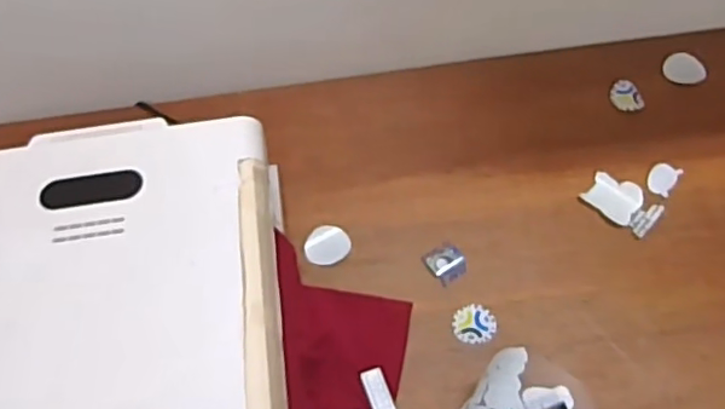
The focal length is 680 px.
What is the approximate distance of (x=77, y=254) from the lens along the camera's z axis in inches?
30.08

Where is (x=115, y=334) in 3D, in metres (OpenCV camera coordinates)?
(-0.259, 0.136, 0.710)

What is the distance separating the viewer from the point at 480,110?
3.480 feet

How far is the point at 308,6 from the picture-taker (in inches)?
43.83

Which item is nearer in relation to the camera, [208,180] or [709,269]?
[208,180]

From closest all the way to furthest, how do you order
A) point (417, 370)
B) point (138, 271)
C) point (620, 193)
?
point (138, 271) → point (417, 370) → point (620, 193)

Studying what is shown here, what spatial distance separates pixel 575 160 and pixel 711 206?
0.194 metres

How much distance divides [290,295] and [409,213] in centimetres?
22.8

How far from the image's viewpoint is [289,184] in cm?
103.2

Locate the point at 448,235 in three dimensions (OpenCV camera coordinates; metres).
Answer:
(0.121, 0.043, 0.949)

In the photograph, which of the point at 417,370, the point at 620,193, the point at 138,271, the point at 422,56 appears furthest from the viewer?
the point at 422,56

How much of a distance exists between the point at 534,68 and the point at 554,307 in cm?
41.7

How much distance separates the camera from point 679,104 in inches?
41.20

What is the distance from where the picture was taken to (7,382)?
69.0 cm

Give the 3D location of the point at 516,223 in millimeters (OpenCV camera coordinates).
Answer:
(215, 26, 943)

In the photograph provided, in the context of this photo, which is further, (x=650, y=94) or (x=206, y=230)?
(x=650, y=94)

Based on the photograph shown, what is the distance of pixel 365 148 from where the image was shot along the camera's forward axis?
106.7cm

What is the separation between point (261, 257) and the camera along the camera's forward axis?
76.3 centimetres

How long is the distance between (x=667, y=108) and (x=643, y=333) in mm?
378

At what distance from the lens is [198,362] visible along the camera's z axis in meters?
0.705

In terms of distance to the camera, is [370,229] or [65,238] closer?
[65,238]

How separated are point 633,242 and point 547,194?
0.434ft

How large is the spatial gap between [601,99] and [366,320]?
514mm
